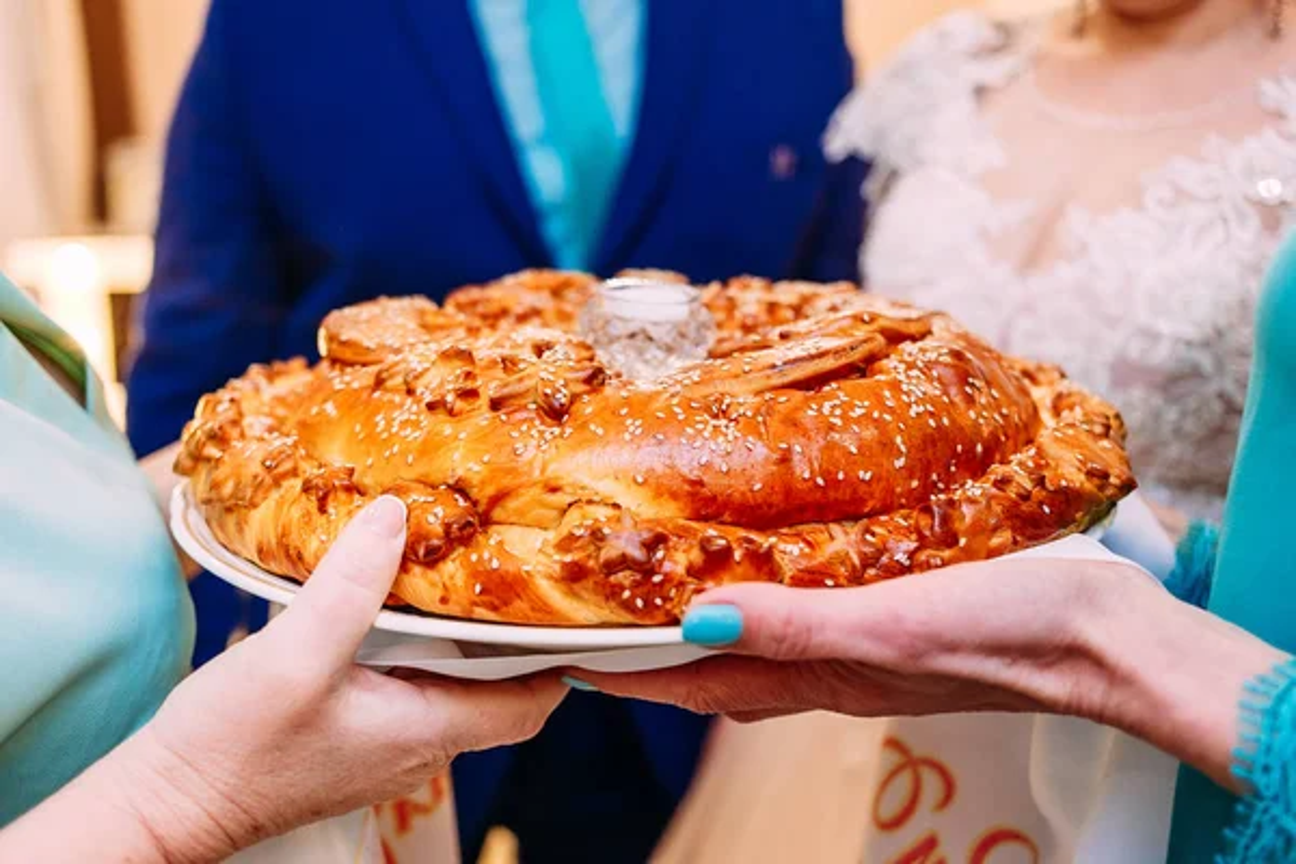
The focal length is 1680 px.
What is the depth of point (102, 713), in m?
0.581
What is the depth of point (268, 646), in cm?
52.7
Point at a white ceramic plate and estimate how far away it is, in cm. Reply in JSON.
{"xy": [417, 623], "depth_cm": 53.8}
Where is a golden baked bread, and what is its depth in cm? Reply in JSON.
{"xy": [651, 461], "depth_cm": 56.0}
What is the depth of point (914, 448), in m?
0.586
